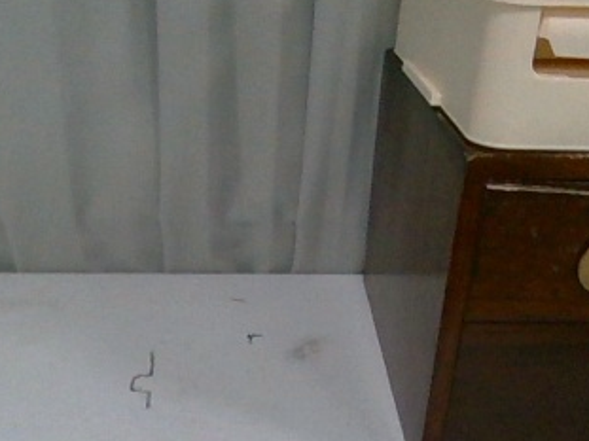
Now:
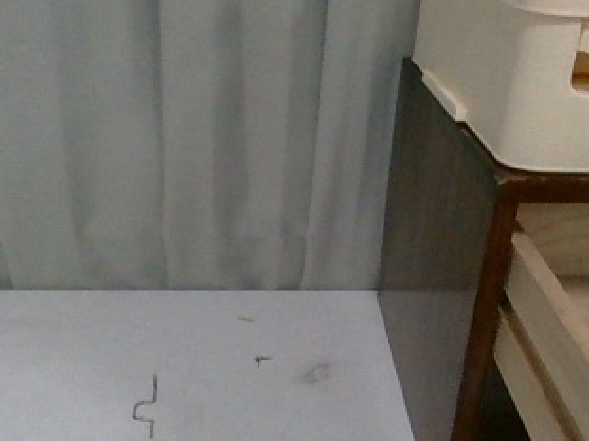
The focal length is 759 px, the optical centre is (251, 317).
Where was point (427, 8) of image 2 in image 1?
[407, 1]
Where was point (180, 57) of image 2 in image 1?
[176, 49]
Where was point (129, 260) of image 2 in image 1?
[127, 244]
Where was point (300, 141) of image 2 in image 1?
[290, 129]
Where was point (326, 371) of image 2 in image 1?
[315, 348]
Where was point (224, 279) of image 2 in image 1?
[218, 262]
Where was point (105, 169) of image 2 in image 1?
[104, 156]
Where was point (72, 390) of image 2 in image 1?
[73, 365]
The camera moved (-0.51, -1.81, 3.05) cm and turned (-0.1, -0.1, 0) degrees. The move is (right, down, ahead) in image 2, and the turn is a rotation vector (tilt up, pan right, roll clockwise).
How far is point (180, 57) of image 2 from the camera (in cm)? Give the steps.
In image 1: (176, 49)
Lens distortion: small
Corrected for the turn = (176, 49) rotated by (0.1, 0.1, 0) degrees = (177, 48)
Disparity in y = 48 - 57 = -9 px, too small to triangulate
Depth by eye ≈ 58.3 cm
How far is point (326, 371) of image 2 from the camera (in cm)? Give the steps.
In image 1: (315, 348)
Lens distortion: small
Corrected for the turn = (315, 348) rotated by (0.1, 0.1, 0) degrees = (316, 347)
Disparity in y = 347 - 371 = -24 px
Pixels from centre = 347 - 317 = 30 px
Depth = (focal length * move down - pixels from centre * move ahead) / disparity = (759 * (-1.81) - 30 * 3.05) / (-24) = (-1373.79 - 91.5) / (-24) = -1465.29 / (-24) = 61.1 cm
